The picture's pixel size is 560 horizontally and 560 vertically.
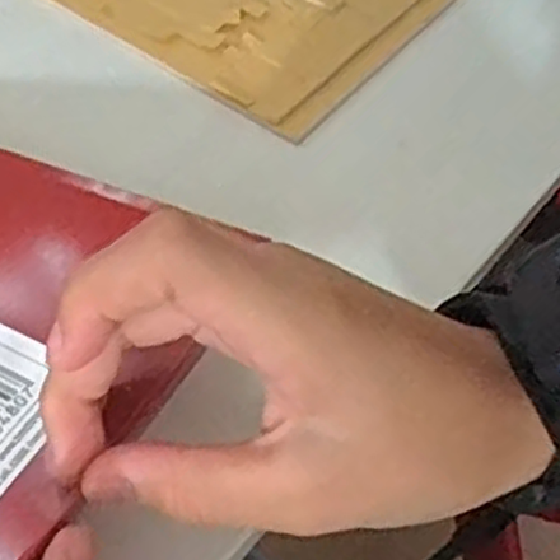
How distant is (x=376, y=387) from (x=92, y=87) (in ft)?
0.74

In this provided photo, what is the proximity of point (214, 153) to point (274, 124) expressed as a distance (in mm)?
29

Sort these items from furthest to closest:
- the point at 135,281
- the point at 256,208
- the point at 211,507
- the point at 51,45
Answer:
the point at 51,45 > the point at 256,208 > the point at 211,507 > the point at 135,281

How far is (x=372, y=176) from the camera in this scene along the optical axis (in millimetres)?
362

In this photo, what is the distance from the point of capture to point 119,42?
0.38 m

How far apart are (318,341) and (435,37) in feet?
0.87

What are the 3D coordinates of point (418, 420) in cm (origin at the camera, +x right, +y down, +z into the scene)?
(2.9, 3.0, 19.6)

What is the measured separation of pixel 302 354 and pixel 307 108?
0.20 m

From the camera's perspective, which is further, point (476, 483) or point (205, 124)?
point (205, 124)

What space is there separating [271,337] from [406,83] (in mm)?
235

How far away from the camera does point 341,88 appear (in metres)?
0.38

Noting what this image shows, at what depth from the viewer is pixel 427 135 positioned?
1.245ft

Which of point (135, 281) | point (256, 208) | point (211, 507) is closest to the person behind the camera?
point (135, 281)

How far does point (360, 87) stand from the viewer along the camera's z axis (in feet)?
1.26

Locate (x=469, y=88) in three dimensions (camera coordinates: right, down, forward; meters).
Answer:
(0.084, -0.085, 0.400)

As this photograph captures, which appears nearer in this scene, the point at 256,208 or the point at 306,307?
the point at 306,307

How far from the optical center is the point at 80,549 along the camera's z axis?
0.20 metres

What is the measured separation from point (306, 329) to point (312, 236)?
0.524ft

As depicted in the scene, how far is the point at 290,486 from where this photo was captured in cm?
19.7

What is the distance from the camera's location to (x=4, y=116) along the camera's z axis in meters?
0.35

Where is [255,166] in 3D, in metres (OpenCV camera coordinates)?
(-0.010, -0.046, 0.354)

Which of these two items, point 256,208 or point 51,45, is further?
point 51,45

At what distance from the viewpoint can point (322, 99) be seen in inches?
14.74
